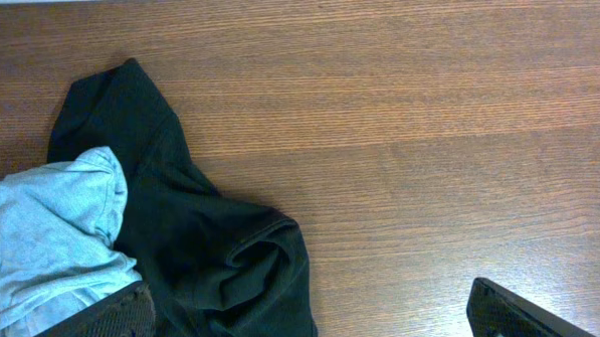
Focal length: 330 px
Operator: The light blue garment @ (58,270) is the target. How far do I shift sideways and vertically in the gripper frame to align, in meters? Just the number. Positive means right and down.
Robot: [-0.186, 0.090]
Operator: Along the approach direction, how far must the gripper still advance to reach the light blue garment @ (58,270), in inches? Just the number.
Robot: 4.4
